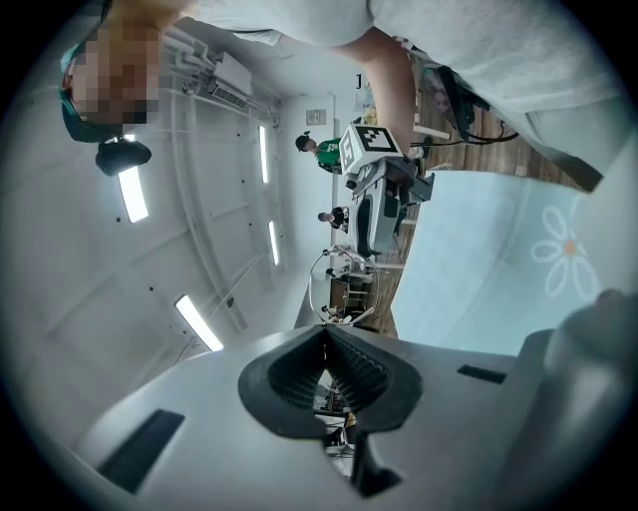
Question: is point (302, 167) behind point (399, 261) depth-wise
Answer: Yes.

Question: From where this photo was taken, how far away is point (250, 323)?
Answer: Approx. 3.67 m.

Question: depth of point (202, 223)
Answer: Approx. 2.35 m.

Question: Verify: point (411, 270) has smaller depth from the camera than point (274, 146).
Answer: Yes.

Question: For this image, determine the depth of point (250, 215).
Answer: Approx. 3.93 m.

